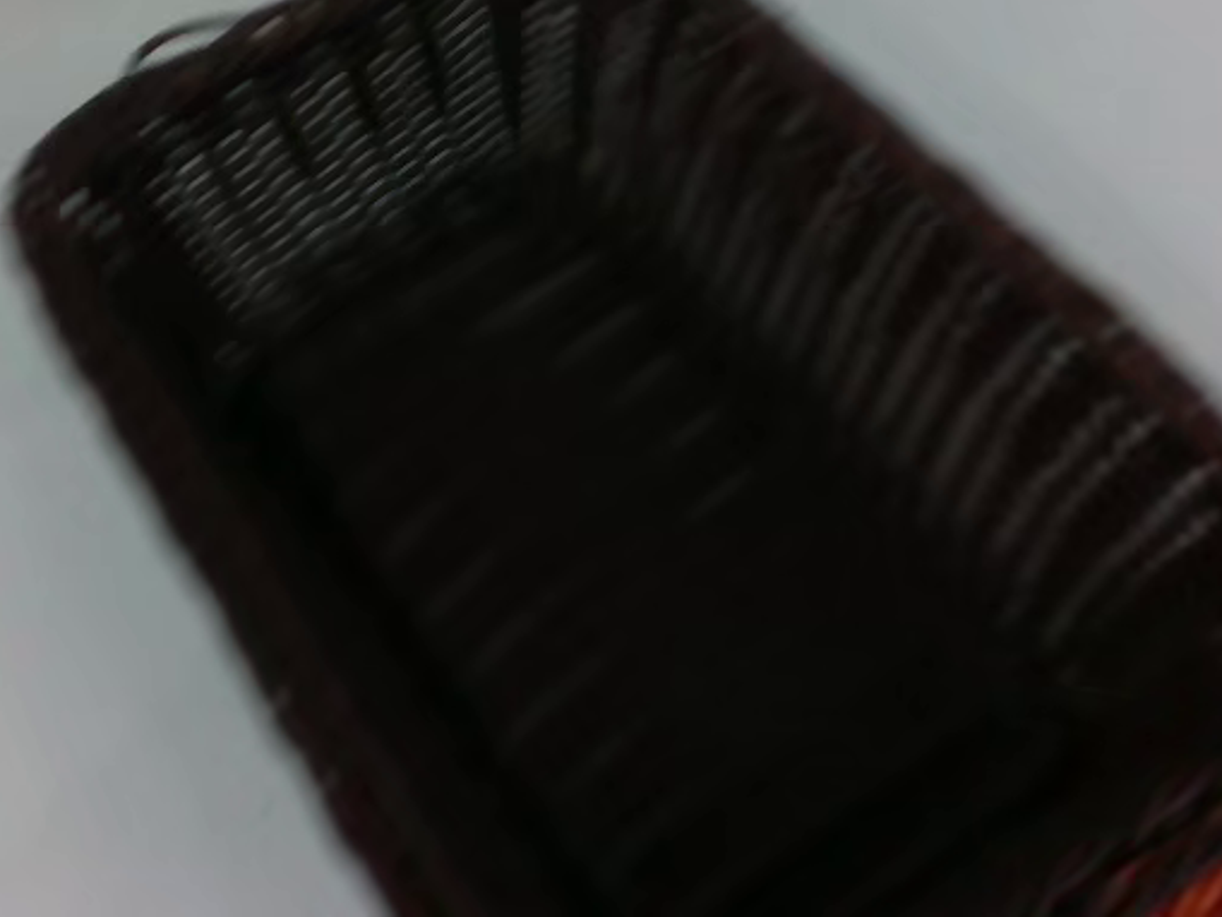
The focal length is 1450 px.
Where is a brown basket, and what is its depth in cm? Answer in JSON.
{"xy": [666, 512], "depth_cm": 39.9}
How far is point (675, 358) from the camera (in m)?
0.424
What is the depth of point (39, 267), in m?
0.343
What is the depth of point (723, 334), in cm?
42.7
